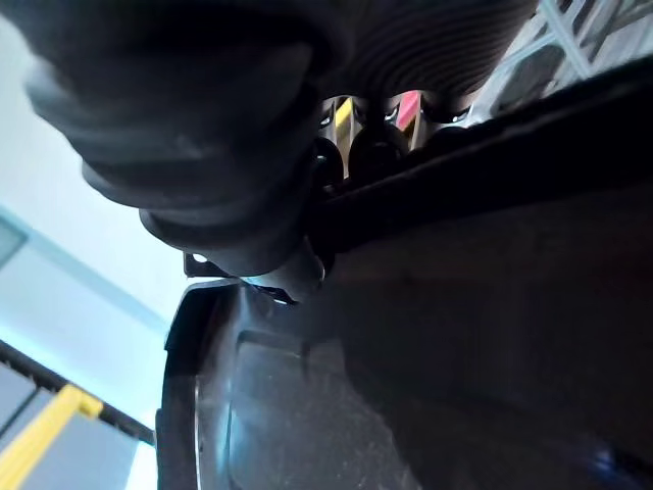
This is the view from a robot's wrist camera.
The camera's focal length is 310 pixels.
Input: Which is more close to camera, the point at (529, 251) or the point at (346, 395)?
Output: The point at (529, 251)
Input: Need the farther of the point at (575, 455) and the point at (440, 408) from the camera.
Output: The point at (440, 408)
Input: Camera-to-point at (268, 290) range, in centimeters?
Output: About 11.6 centimeters
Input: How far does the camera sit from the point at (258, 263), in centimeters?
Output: About 8.0 centimeters
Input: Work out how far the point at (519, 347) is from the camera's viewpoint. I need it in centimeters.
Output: About 7.2 centimeters
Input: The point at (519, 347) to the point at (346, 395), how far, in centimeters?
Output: About 5.5 centimeters
